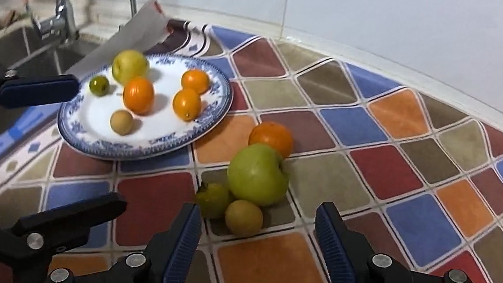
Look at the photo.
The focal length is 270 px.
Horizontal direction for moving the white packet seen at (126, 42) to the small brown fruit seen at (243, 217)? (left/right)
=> right
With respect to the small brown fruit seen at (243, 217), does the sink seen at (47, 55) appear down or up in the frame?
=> up
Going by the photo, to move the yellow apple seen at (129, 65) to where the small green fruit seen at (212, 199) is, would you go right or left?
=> right
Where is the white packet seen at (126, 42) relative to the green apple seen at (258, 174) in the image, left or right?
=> left
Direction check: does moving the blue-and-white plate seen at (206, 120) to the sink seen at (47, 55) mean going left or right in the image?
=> left
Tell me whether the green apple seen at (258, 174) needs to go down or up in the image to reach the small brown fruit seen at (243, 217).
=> down
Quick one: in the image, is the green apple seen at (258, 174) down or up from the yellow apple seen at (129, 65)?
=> down
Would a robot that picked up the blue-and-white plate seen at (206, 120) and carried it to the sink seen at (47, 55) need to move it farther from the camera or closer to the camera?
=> farther
